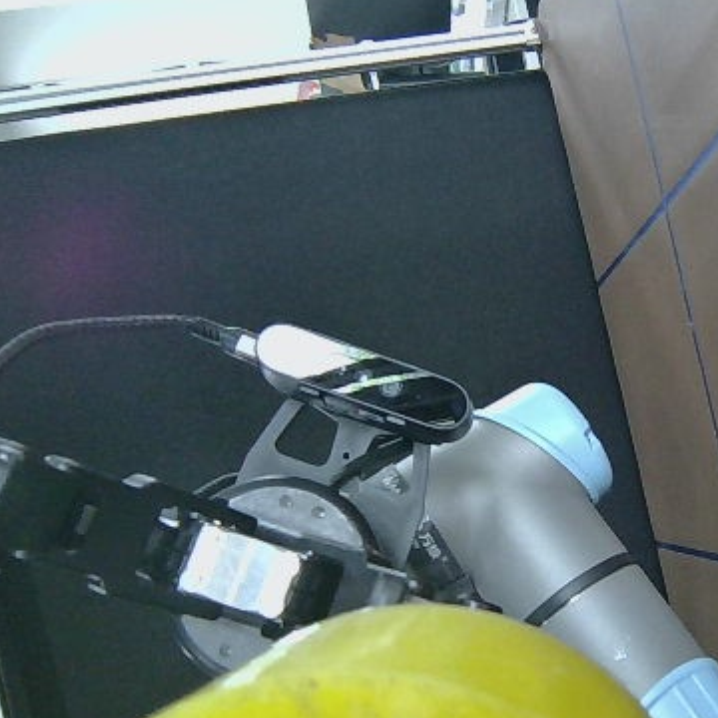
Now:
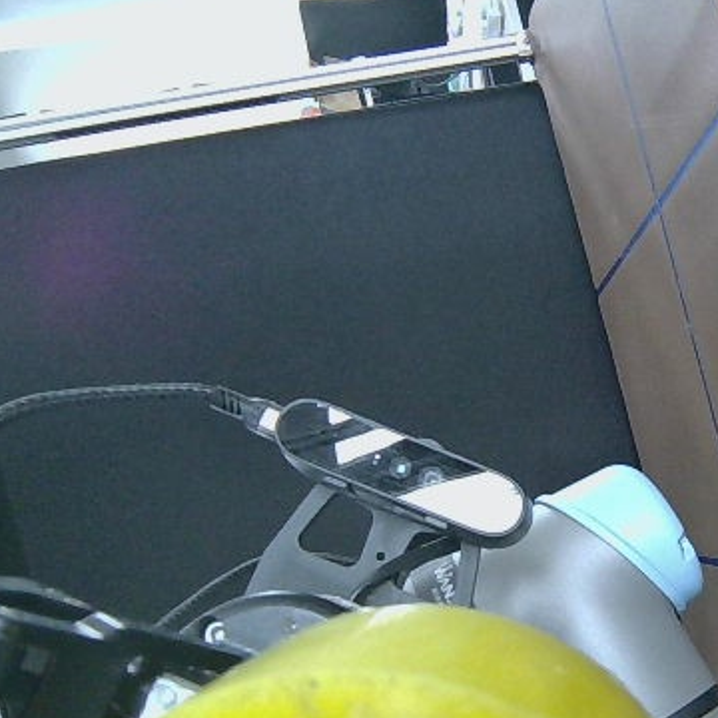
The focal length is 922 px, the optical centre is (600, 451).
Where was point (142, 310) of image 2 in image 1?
[143, 288]
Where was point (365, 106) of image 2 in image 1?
[371, 89]
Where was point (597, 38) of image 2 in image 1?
[607, 34]
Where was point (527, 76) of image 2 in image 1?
[532, 64]
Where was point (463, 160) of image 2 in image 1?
[467, 147]
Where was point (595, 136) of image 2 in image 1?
[601, 130]
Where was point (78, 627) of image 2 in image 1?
moved
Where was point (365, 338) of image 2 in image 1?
[366, 322]
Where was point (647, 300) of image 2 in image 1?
[648, 295]
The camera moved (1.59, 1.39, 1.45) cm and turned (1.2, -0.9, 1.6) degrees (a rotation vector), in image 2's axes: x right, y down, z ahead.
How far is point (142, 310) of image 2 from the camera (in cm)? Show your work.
In image 1: (143, 288)
Lens distortion: small
Corrected for the turn = (143, 288) rotated by (-1.2, 0.9, -1.6) degrees = (158, 321)
Disparity in x = 158 − 142 = 16 px
Pixels from centre = 158 − 600 = -442 px
Depth = (focal length × move right − pixels from centre × move ahead) ÷ disparity = (922 × 1.59 − (-442) × 1.45) ÷ 16 = (1465.98 − (-640.9)) ÷ 16 = 2106.88 ÷ 16 = 131.7 cm
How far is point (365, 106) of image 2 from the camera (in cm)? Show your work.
In image 1: (371, 89)
Lens distortion: small
Corrected for the turn = (371, 89) rotated by (-1.2, 0.9, -1.6) degrees = (378, 119)
Disparity in x = 378 − 365 = 13 px
Pixels from centre = 378 − 600 = -222 px
Depth = (focal length × move right − pixels from centre × move ahead) ÷ disparity = (922 × 1.59 − (-222) × 1.45) ÷ 13 = (1465.98 − (-321.9)) ÷ 13 = 1787.88 ÷ 13 = 137.5 cm
